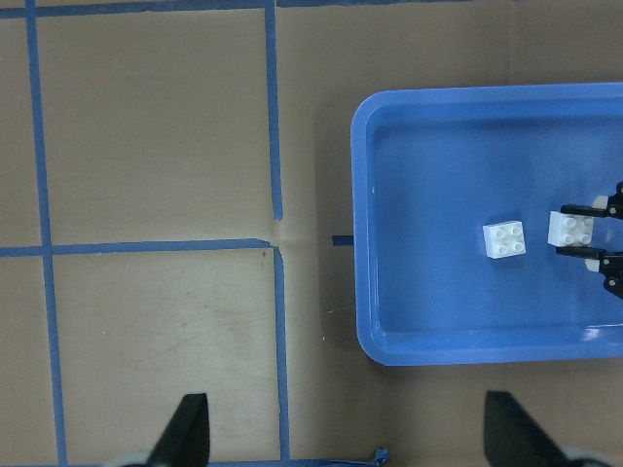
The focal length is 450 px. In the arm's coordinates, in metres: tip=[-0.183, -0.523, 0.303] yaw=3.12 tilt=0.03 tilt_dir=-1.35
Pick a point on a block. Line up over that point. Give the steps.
Block: at (504, 242)
Going straight down, the gripper lands at: (328, 268)
Gap right in the picture: about 0.174 m
Gap up in the picture: about 0.028 m
Picture right, in the arm's axes = (cos(yaw), sin(yaw)) = (cos(3.12), sin(3.12)) = (-1.000, 0.022)
Picture up, in the arm's axes = (-sin(yaw), cos(yaw)) = (-0.022, -1.000)
Move = gap right * picture right + gap up * picture up = 0.174 * (-1.000, 0.022) + 0.028 * (-0.022, -1.000) = (-0.175, -0.024) m
New position = tip + move = (-0.183, -0.523) + (-0.175, -0.024) = (-0.358, -0.547) m
Distance to move = sqrt((-0.175)^2 + (-0.024)^2) = 0.177 m
Lined up before the move (within 0.02 m)? 0.177 >= 0.02, so no
